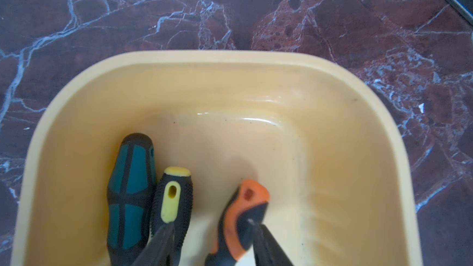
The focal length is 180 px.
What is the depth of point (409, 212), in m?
0.076
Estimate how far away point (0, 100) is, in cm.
14.8
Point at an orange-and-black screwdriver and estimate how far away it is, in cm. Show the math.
Pixel: (245, 210)
Endpoints: (216, 235), (248, 249)
Apparent span = sqrt((248 - 216)^2 + (249 - 235)^2) = 35 px
Physical span ≈ 2.1 cm
Distance from the camera = focal length * physical span / apparent span = 180 * 2.1 / 35 = 10.8 cm
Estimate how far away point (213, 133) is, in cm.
14.1
